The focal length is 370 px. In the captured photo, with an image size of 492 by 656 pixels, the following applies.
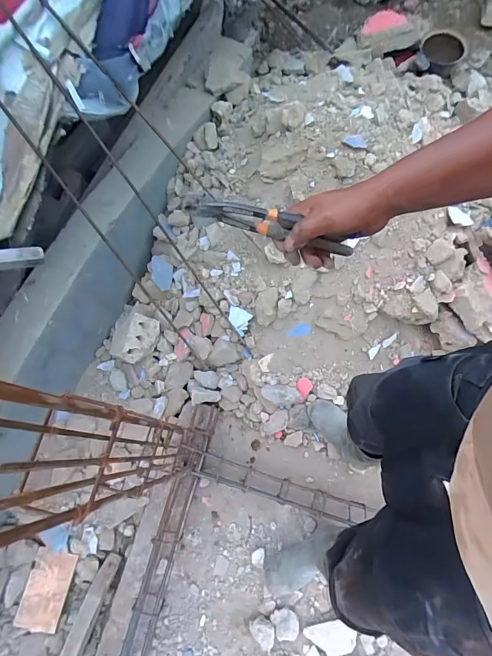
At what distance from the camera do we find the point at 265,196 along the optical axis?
1121mm

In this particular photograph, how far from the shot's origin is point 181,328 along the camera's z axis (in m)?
1.279

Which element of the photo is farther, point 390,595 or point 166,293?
point 166,293

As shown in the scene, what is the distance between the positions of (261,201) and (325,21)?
136.1 cm

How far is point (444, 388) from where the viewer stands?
524 mm

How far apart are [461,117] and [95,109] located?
153.0cm

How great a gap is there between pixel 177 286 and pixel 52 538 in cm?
87.6

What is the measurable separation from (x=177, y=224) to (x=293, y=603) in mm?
1218

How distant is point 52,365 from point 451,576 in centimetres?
104.8

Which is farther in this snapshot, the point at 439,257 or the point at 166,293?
the point at 166,293

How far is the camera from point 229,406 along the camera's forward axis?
1.276 m

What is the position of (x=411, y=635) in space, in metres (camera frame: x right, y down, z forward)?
(0.217, 0.405, 0.484)

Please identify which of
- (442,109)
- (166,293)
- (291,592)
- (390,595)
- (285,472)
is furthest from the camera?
(442,109)

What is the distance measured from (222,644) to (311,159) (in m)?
1.406

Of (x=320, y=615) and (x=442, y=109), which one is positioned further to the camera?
(x=442, y=109)

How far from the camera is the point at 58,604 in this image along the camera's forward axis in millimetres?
1063

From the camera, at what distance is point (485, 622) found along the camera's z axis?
1.359 ft

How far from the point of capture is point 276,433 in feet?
4.072

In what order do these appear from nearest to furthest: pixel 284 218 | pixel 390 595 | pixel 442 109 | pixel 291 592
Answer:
pixel 284 218
pixel 390 595
pixel 291 592
pixel 442 109

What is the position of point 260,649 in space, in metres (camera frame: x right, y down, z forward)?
(0.041, 0.902, 1.033)

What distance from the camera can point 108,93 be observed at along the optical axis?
2.668ft

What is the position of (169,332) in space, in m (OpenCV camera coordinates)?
(-0.267, 0.015, 1.281)

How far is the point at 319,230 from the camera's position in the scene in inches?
17.10
